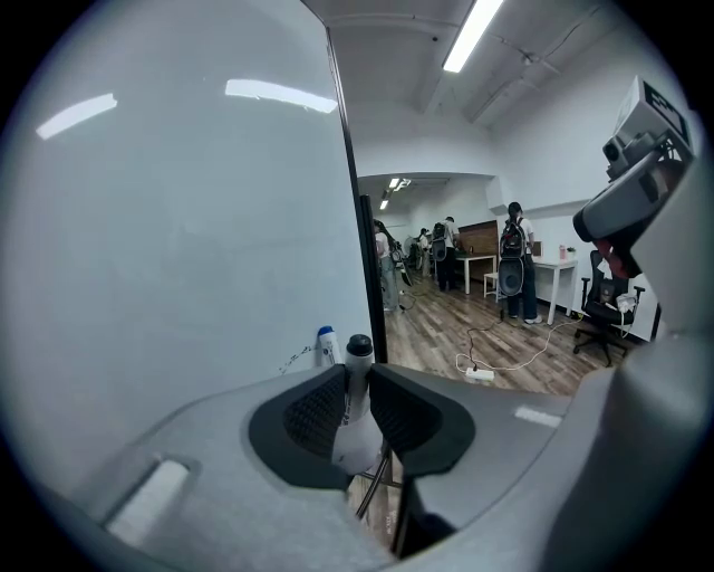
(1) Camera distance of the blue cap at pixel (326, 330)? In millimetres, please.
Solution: Somewhere near 175 mm.
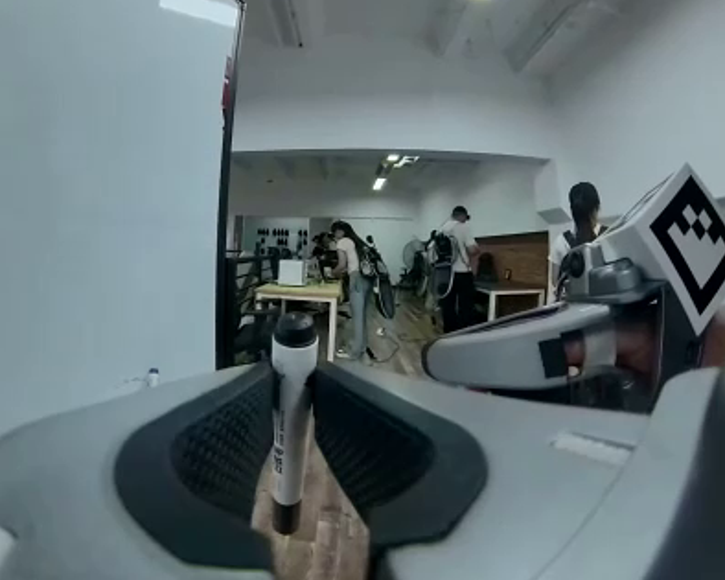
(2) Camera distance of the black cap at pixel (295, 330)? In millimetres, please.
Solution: Somewhere near 106 mm.
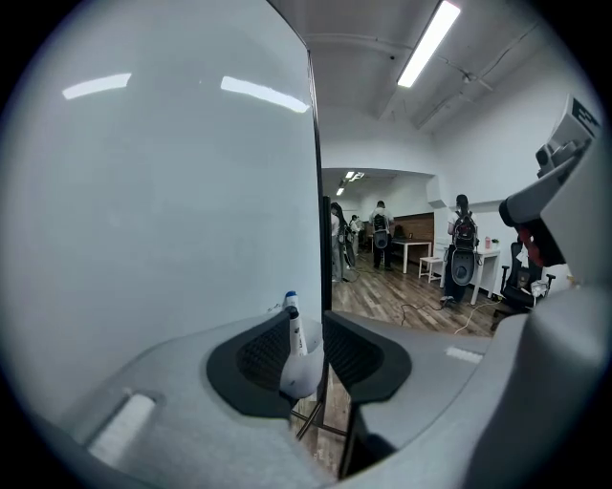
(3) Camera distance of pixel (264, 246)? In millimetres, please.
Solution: Somewhere near 175 mm.
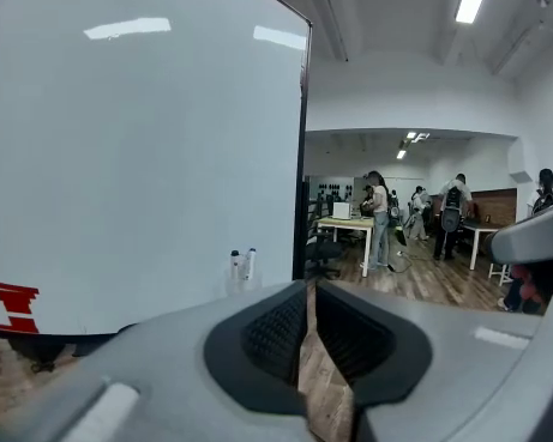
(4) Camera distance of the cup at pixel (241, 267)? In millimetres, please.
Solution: Somewhere near 416 mm.
